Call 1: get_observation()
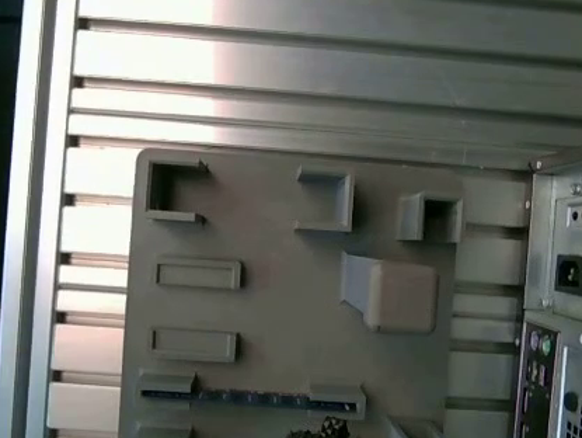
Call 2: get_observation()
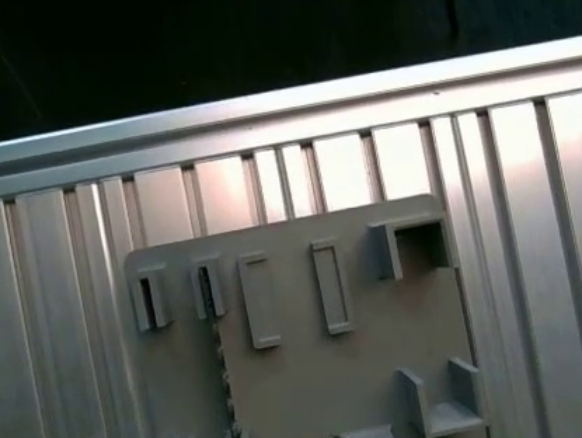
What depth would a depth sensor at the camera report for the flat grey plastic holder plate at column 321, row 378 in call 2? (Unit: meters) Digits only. 0.352
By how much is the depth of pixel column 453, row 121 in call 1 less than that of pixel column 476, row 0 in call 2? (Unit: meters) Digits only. 0.842
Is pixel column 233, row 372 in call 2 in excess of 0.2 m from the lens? Yes
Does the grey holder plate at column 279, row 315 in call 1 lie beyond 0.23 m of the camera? Yes
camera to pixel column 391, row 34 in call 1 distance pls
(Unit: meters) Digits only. 0.385
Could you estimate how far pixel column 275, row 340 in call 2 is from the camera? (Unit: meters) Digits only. 0.342
